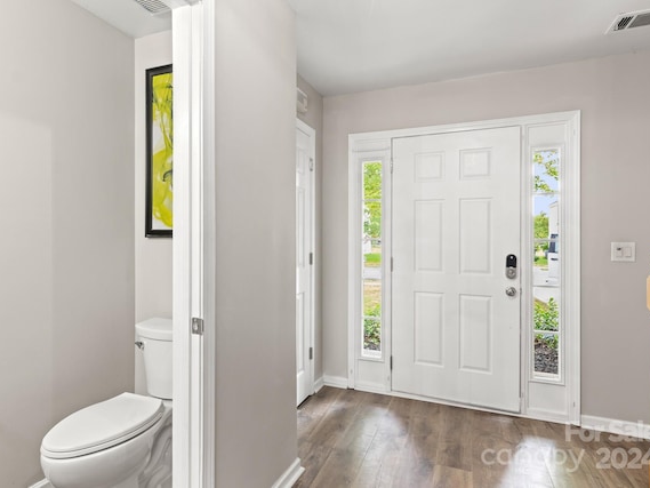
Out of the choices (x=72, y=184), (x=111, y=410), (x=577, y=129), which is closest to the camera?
(x=111, y=410)

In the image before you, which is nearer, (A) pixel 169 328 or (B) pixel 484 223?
(A) pixel 169 328

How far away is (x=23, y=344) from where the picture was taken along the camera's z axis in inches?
73.9

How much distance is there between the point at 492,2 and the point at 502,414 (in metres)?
2.59

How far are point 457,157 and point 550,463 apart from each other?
6.63 ft

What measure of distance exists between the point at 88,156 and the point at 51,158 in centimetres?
21

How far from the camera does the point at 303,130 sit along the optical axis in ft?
9.62

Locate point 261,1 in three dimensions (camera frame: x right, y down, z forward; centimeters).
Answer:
(-29, -109, 178)

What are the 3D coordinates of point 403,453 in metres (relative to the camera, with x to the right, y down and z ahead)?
(0.45, 1.21, 2.30)

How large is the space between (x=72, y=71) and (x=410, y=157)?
2.26 meters

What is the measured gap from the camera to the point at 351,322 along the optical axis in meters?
3.25

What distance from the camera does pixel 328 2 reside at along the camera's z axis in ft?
6.63

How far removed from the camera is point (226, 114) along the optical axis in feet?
5.05

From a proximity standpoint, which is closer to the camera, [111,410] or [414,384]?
[111,410]

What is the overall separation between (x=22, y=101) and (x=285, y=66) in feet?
4.20

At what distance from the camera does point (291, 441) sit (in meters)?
2.05

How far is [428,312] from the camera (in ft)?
10.0

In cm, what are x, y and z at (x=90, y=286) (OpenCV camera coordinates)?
(-132, 24, 221)

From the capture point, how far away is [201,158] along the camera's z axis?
1.41 meters

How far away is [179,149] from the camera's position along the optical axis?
1432 mm

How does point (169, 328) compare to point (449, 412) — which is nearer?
point (169, 328)

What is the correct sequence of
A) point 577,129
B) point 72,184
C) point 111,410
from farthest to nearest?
point 577,129 → point 72,184 → point 111,410

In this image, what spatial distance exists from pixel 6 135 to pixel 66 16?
2.47 ft
